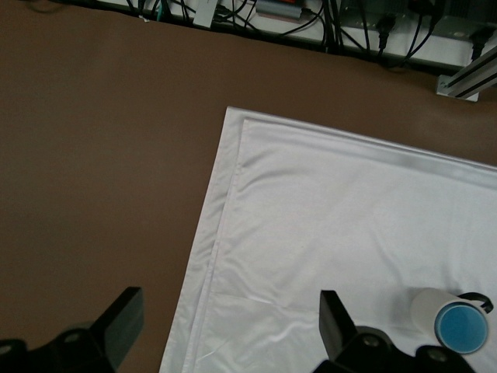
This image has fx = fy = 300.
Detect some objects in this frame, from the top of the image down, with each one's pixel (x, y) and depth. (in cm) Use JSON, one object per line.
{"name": "black power plug", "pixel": [385, 25], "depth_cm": 58.5}
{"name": "black power plug", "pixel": [479, 38], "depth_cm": 58.2}
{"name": "white cloth", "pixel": [293, 210], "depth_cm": 59.6}
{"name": "white mug", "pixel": [460, 324], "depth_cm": 47.7}

